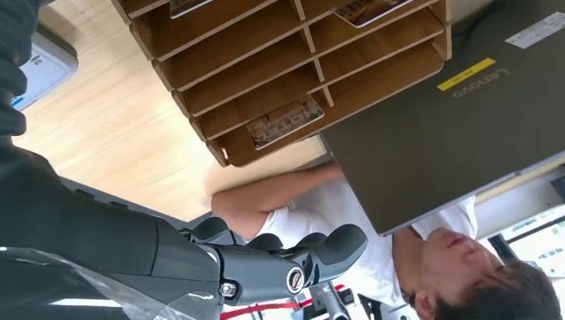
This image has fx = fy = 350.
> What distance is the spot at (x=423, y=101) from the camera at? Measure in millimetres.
427 millimetres, roughly.
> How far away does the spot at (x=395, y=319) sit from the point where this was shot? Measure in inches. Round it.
The camera is 73 inches from the spot at (x=395, y=319).
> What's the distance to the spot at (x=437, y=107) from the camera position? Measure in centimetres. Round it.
That's 41 centimetres.
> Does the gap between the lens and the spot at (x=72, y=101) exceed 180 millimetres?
Yes.
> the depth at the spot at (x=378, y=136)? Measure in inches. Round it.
16 inches, roughly.
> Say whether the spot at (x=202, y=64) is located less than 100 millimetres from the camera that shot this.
No.
